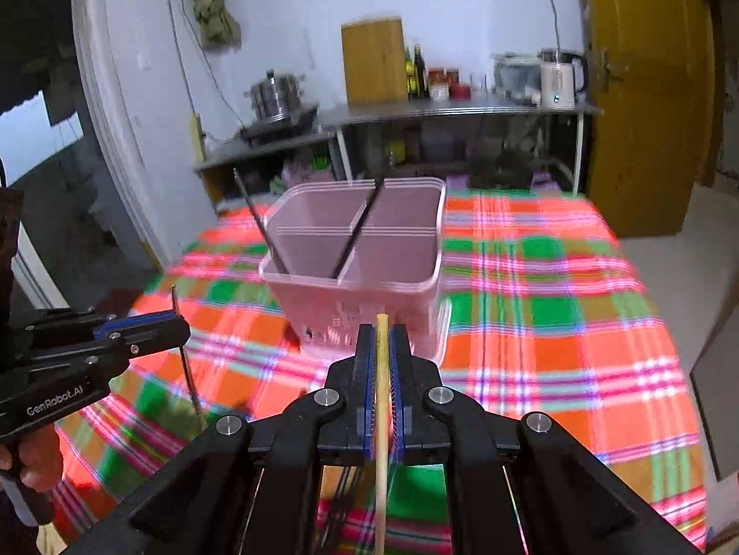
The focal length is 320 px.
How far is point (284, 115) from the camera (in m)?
1.238
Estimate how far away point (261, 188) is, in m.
1.449
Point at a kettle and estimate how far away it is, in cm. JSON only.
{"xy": [556, 78], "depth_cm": 92.1}
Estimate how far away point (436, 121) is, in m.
1.424
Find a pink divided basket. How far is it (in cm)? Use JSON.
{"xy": [360, 291], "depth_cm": 22.0}
